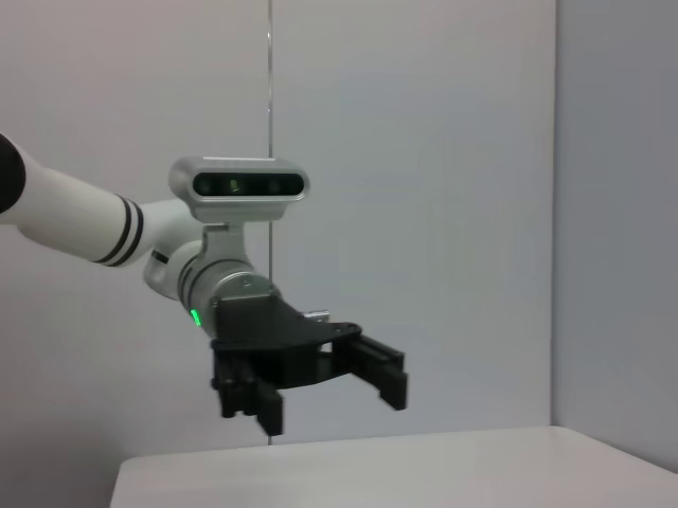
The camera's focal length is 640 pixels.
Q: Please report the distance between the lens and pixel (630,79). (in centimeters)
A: 78.1 cm.
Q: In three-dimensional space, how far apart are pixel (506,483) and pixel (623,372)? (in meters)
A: 0.233 m.
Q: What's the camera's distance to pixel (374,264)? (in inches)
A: 33.4 in.
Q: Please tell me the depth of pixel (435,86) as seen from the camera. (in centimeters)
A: 86.2 cm.
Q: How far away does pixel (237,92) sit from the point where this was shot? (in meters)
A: 0.790 m.
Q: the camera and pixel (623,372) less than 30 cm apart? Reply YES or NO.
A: NO.
